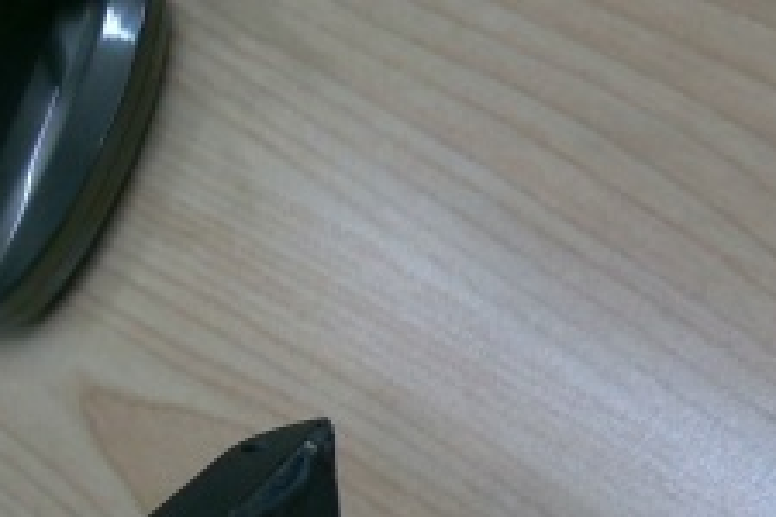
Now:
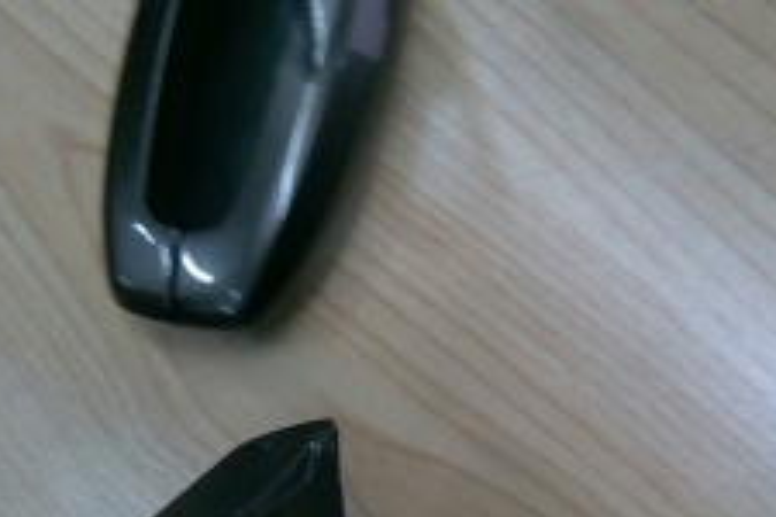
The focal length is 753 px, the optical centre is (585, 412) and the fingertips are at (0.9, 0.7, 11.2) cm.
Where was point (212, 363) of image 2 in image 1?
out of view
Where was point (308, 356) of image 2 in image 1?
[69, 342]
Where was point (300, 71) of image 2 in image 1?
[44, 101]
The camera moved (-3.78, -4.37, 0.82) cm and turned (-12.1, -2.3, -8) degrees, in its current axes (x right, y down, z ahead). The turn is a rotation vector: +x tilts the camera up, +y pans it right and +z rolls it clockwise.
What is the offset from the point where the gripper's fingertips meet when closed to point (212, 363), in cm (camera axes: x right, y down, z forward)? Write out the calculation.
Same point in image 1: out of view, so can't triangulate
Estimated depth ≈ 12.3 cm
Right of the camera = (x − centre x) × depth / focal length = (212 − 585) × 12.3 / 753 = -6.1 cm
Down from the camera = (y − centre y) × depth / focal length = (363 − 412) × 12.3 / 753 = -0.8 cm
Offset = (right, down, depth) − fingertips = (-6.1, -0.8, 12.3) − (0.9, 0.7, 11.2) = (-7.0, -1.5, 1.1) cm
Between the fingers? no
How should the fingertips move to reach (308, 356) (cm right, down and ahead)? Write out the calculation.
Same point in image 1: (69, 342)
Lens distortion: small
Corrected for the turn = (69, 342) rotated by (12.1, 2.3, 8) degrees = (113, 108)
Parallax in y = 108 − 356 = -248 px
Pixels from centre = 108 − 412 = -304 px
Depth = (focal length × move down − pixels from centre × move ahead) / parallax = (753 × (-4.37) − (-304) × 0.82) / (-248) = (-3290.61 − (-249.28)) / (-248) = -3041.33 / (-248) = 12.3 cm
Right of the camera = (x − centre x) × depth / focal length = (308 − 585) × 12.3 / 753 = -4.5 cm
Down from the camera = (y − centre y) × depth / focal length = (356 − 412) × 12.3 / 753 = -0.9 cm
Offset = (right, down, depth) − fingertips = (-4.5, -0.9, 12.3) − (0.9, 0.7, 11.2) = (-5.4, -1.6, 1.1) cm
Between the fingers? no
